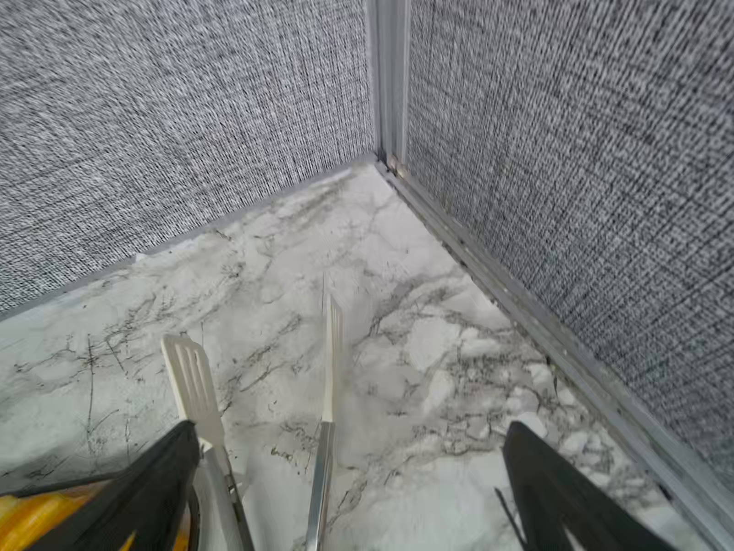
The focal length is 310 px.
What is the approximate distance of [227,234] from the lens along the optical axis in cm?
38.6

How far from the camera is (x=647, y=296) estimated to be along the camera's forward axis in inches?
9.72

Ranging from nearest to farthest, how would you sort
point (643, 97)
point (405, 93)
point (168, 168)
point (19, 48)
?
1. point (643, 97)
2. point (19, 48)
3. point (168, 168)
4. point (405, 93)

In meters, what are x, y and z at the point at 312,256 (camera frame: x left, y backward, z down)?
(0.065, -0.359, -0.022)

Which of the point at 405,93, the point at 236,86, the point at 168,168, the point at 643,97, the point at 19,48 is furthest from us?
the point at 405,93

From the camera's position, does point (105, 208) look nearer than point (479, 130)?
No

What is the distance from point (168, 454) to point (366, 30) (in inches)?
16.88

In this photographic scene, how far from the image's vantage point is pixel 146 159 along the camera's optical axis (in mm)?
344

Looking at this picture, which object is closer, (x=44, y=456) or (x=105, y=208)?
(x=44, y=456)

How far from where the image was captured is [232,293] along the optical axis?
1.116 ft

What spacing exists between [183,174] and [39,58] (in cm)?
14.7

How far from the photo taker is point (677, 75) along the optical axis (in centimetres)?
18.3

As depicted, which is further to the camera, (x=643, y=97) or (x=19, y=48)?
(x=19, y=48)

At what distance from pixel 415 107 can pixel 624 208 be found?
260 millimetres

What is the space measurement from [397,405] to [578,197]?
0.733ft

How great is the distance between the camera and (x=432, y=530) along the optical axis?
222 millimetres

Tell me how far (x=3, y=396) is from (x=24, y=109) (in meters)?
0.26

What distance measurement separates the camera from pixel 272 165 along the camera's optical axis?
1.366 feet

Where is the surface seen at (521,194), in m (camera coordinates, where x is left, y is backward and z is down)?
(-0.154, -0.313, -0.077)

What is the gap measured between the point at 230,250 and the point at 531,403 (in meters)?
0.35

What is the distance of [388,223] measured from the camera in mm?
375

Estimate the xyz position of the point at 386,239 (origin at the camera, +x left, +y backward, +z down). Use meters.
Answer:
(-0.022, -0.363, -0.040)

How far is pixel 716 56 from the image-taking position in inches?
6.61
